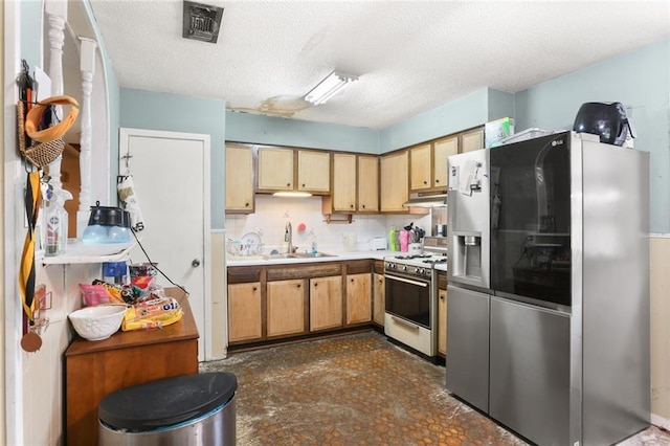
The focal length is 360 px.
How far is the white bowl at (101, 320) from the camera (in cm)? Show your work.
Endpoints: (68, 317), (127, 309)
True span ≈ 24.9 cm
Span in pixels = √((127 − 68)² + (317 − 309)²) = 60 px
Depth = focal length × true span ÷ span in pixels = 360 × 24.9 ÷ 60 = 149.4 cm
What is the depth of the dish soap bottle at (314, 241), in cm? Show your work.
Endpoints: (312, 230), (314, 254)
True span ≈ 31.0 cm
Span in pixels = √((314 − 312)² + (254 − 230)²) = 24 px
Depth = focal length × true span ÷ span in pixels = 360 × 31.0 ÷ 24 = 465.0 cm
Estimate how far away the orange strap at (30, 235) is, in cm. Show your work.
Endpoints: (34, 170), (25, 314)
True span ≈ 37.2 cm
Span in pixels = √((34 − 25)² + (314 − 170)²) = 144 px
Depth = focal length × true span ÷ span in pixels = 360 × 37.2 ÷ 144 = 93.0 cm
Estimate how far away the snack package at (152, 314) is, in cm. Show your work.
Endpoints: (123, 318), (183, 311)
True span ≈ 29.4 cm
Span in pixels = √((183 − 123)² + (318 − 311)²) = 60 px
Depth = focal length × true span ÷ span in pixels = 360 × 29.4 ÷ 60 = 176.4 cm
